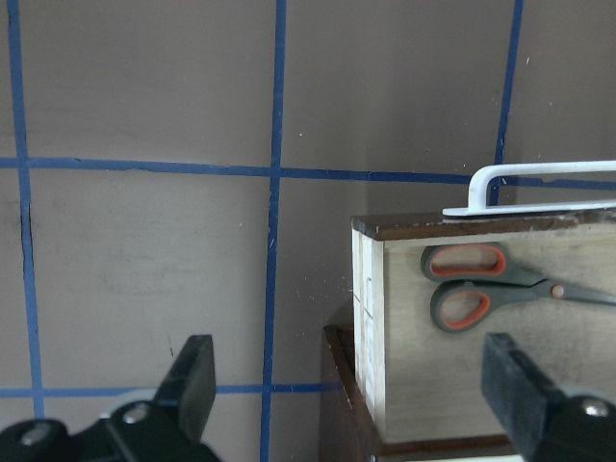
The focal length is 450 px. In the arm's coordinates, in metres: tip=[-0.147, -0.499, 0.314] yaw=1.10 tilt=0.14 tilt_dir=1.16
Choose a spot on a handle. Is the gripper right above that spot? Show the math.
Handle: pixel (460, 303)
Where the gripper would land: (290, 209)
Gap right in the picture ~ 0.131 m
Gap up in the picture ~ -0.065 m
Picture right, in the arm's axes = (cos(yaw), sin(yaw)) = (cos(1.10), sin(1.10)) = (0.454, 0.891)
Picture up, in the arm's axes = (-sin(yaw), cos(yaw)) = (-0.891, 0.454)
Move = gap right * picture right + gap up * picture up = 0.131 * (0.454, 0.891) + (-0.065) * (-0.891, 0.454) = (0.117, 0.087) m
Goal = tip + move = (-0.147, -0.499) + (0.117, 0.087) = (-0.030, -0.412) m
Distance to move = sqrt(0.117**2 + 0.087**2) = 0.146 m
Lined up (within 0.02 m)? 0.146 >= 0.02, so no
